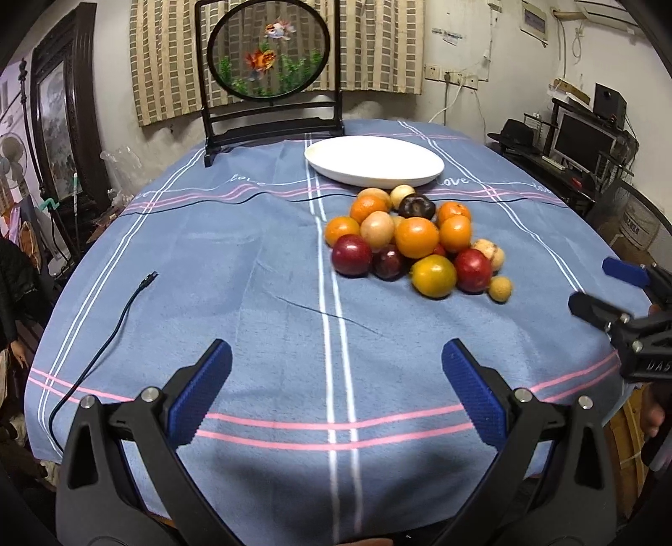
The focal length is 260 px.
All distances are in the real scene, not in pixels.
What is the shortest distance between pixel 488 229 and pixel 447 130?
1.828 ft

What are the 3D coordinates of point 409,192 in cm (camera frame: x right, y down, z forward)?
(9.8, -9.9, 32.7)

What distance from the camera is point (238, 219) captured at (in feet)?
1.09

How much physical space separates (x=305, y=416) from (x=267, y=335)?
0.08 meters

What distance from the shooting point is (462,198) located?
0.38 metres

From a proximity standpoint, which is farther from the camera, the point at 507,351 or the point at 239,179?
the point at 239,179

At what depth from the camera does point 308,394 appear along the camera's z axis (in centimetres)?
15.9

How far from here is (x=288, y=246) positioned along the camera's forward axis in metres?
0.28

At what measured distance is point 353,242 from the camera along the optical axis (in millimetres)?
237

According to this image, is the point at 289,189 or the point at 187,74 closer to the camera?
the point at 289,189

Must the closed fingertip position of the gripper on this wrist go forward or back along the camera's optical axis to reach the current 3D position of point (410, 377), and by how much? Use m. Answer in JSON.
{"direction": "forward", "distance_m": 0.035}

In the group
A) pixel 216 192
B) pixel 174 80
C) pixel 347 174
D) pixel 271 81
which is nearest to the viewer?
pixel 347 174

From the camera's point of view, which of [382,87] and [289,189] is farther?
[382,87]

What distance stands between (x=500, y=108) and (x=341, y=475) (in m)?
1.76

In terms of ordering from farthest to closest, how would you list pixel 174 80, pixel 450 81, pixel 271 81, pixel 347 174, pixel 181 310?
pixel 450 81, pixel 174 80, pixel 271 81, pixel 347 174, pixel 181 310

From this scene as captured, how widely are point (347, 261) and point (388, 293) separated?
0.05 m

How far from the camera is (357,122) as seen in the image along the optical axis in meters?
0.73

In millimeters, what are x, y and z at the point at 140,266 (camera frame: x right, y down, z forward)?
(-254, -1, 265)

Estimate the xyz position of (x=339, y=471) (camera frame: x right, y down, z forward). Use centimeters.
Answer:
(0.2, 11.7, 11.4)

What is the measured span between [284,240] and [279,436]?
0.21 meters

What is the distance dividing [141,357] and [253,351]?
0.11 m

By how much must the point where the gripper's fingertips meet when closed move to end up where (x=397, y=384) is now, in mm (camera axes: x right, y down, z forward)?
(43, 47, 32)

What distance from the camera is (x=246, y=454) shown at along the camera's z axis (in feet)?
0.40

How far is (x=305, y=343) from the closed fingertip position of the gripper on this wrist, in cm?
7.2

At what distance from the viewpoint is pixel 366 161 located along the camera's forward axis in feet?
1.57

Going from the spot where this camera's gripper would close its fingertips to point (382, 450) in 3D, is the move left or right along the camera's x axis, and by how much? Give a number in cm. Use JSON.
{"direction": "right", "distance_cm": 2.8}

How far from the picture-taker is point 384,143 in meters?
0.52
